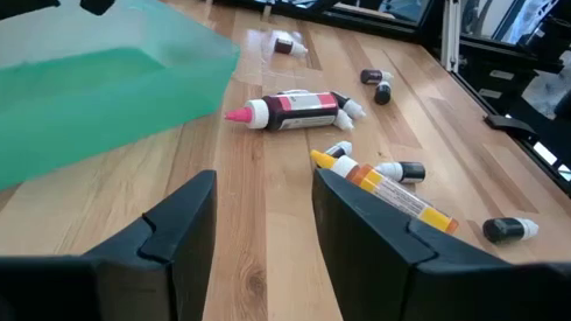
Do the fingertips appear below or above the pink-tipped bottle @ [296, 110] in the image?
Below

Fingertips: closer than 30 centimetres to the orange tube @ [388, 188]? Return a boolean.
True

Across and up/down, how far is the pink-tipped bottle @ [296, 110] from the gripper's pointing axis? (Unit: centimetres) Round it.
5 centimetres to the right, 6 centimetres down

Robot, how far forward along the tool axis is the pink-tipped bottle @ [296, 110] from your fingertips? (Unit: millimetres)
257 millimetres

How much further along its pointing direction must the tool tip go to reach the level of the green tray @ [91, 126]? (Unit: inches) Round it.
6 inches

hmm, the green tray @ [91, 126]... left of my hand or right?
Left

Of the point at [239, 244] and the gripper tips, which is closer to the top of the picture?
The gripper tips

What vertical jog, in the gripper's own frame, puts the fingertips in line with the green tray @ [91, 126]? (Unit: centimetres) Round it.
4 centimetres down

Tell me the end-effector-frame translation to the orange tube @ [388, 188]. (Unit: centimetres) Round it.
11 centimetres to the right, 9 centimetres down, 16 centimetres forward

